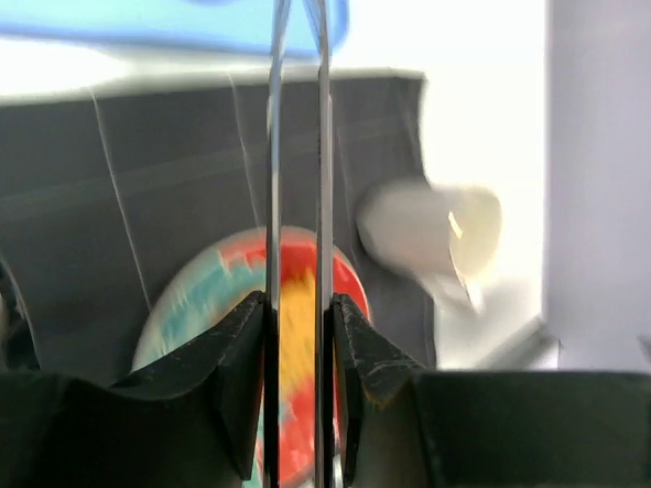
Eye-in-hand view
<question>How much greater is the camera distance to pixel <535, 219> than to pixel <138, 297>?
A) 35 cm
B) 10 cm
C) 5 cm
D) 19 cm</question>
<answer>A) 35 cm</answer>
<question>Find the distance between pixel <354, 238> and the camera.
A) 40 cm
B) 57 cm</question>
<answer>A) 40 cm</answer>
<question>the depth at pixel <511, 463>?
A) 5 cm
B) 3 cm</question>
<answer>B) 3 cm</answer>
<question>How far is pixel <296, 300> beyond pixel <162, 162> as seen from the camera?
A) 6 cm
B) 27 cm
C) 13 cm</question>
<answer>A) 6 cm</answer>
